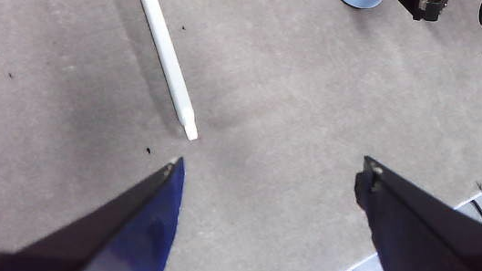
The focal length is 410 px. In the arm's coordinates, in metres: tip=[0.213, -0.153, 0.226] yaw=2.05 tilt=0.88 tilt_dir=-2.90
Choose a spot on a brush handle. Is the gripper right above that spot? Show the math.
Brush handle: pixel (166, 50)
Spot straight below the gripper: (198, 251)
Gap right in the image ≈ -0.042 m
Gap up in the image ≈ 0.157 m
Image right, in the arm's axes = (cos(yaw), sin(yaw)) = (cos(2.05), sin(2.05)) = (-0.461, 0.887)
Image up, in the arm's axes = (-sin(yaw), cos(yaw)) = (-0.887, -0.461)
Move = gap right · image right + gap up · image up = -0.042 · (-0.461, 0.887) + 0.157 · (-0.887, -0.461) = (-0.120, -0.110) m
Goal = tip + move = (0.213, -0.153) + (-0.120, -0.110) = (0.093, -0.263) m
Distance to move = √((-0.120)² + (-0.110)²) = 0.163 m
Lined up (within 0.02 m)? 0.163 ≥ 0.02, so no
